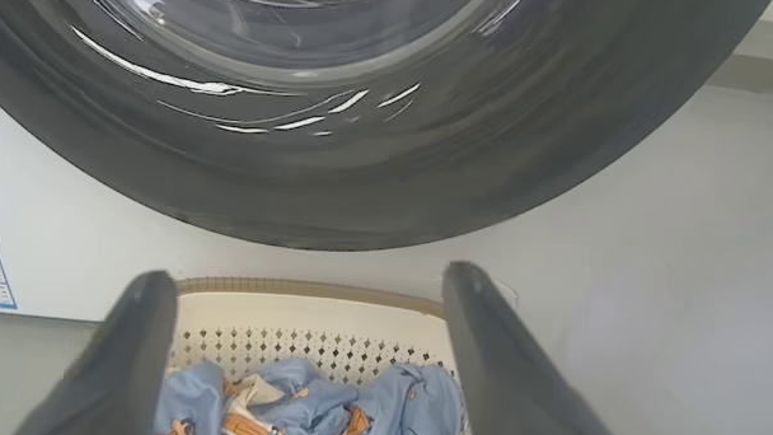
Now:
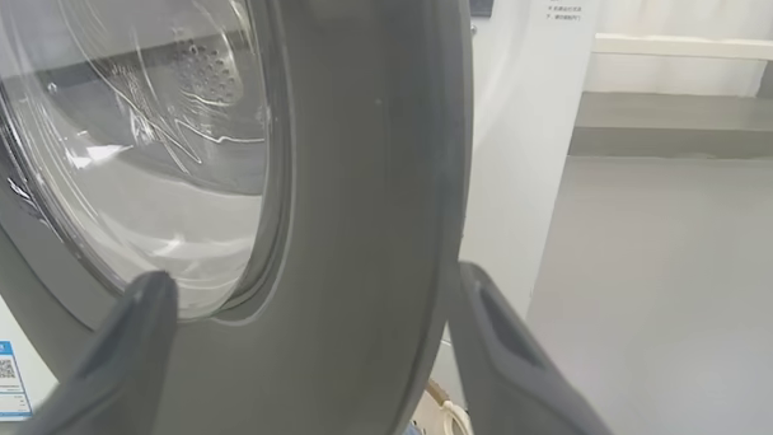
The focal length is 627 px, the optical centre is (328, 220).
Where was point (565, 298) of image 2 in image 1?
[625, 240]
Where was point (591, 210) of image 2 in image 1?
[663, 143]
